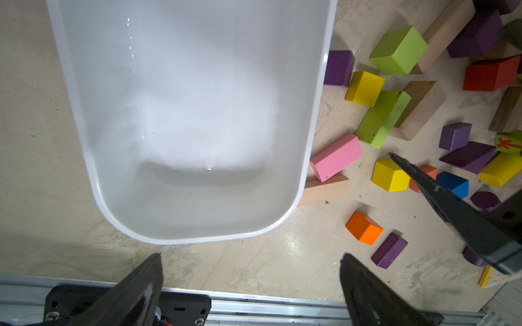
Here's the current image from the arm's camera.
Prompt: If the photo were flipped upside down, which of the green cube at pixel [401, 48] or the pink block at pixel [343, 153] would end up nearer the top edge?
Response: the pink block

Prompt: Taking image rows numbered from the bottom, is the row of the pink block at pixel [343, 153] minus the row of the green cube at pixel [401, 48] positive or negative?
Response: negative

